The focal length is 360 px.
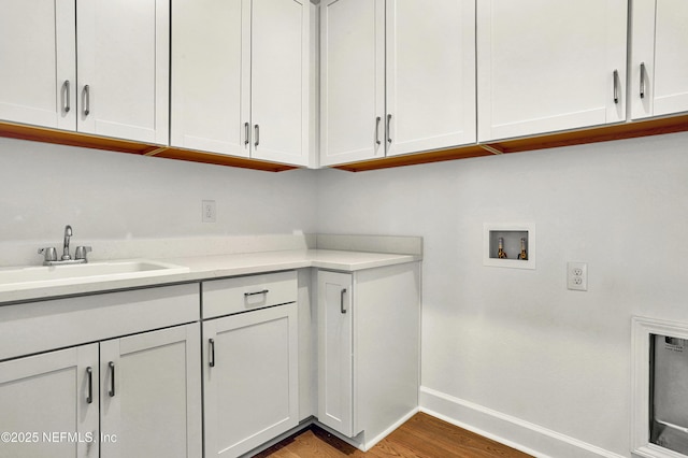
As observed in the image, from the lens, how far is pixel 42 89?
4.14 feet

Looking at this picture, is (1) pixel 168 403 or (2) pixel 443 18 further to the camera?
(2) pixel 443 18

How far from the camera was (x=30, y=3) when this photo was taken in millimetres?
1233

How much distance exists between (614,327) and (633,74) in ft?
3.24

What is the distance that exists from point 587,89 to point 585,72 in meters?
0.06

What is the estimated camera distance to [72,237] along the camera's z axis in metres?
1.60

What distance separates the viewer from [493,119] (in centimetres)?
150

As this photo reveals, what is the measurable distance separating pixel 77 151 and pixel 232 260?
84 centimetres

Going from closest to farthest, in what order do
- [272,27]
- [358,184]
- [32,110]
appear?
[32,110]
[272,27]
[358,184]

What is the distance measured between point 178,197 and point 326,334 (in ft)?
3.53

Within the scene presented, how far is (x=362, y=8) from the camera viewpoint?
1.92 meters

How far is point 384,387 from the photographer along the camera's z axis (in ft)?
6.04

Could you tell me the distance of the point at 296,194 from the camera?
252 cm

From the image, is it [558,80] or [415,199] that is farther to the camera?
[415,199]

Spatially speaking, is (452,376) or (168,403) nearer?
(168,403)

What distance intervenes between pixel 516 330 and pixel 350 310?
0.83 metres

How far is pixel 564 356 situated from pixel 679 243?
25.4 inches

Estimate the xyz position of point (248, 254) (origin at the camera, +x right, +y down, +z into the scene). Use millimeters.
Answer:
(-581, 154, 2193)

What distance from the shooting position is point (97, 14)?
4.47 ft

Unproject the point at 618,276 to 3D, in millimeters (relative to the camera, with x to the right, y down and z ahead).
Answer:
(1137, 198, 1485)

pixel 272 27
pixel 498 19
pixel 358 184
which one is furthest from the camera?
pixel 358 184

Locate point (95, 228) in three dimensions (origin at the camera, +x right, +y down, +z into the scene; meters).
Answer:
(-1.16, 0.00, 1.67)

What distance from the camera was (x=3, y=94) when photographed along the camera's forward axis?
47.0 inches
